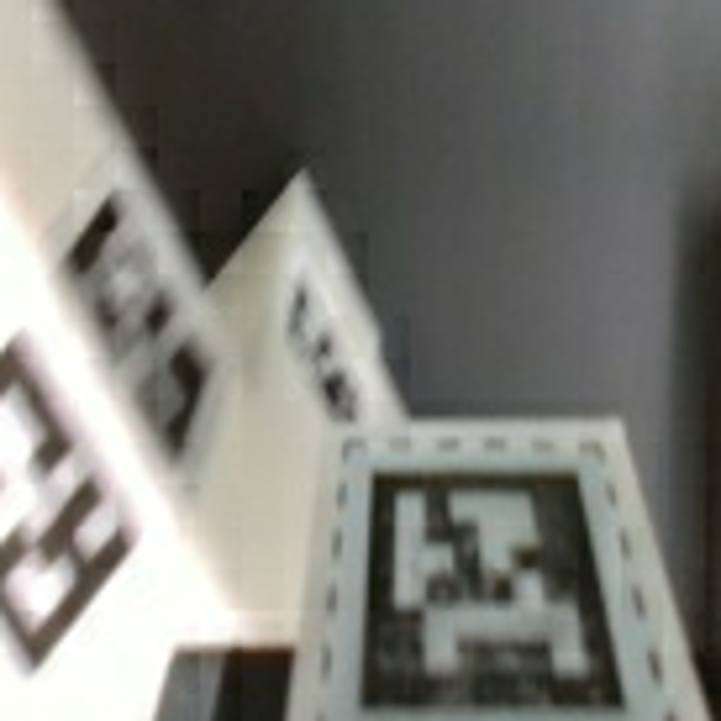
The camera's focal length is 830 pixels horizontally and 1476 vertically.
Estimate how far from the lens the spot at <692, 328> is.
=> ~201 mm
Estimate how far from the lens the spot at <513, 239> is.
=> ~197 mm
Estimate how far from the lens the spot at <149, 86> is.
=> ~192 mm
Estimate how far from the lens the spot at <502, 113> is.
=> ~190 mm
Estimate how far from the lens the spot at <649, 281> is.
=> ~198 mm
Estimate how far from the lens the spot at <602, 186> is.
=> ~194 mm
